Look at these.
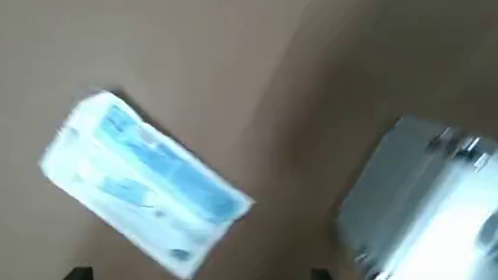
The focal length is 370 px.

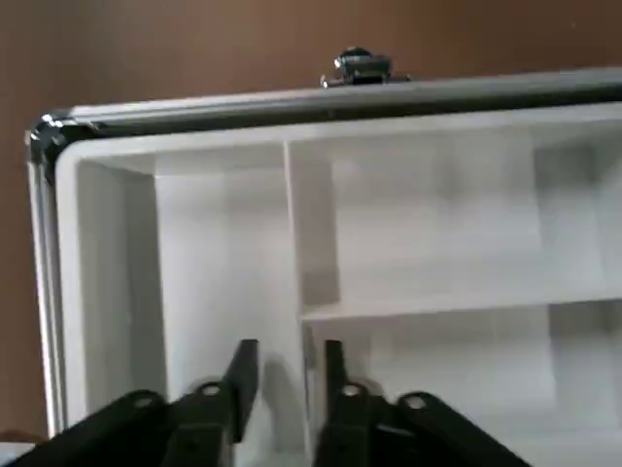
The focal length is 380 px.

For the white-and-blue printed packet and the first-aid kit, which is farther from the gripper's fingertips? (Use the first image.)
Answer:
the white-and-blue printed packet
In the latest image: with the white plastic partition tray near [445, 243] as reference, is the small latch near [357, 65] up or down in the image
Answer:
up
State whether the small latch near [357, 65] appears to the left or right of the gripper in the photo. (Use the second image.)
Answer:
right
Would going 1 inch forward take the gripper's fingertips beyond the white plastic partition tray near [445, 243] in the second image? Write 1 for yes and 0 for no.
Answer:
1
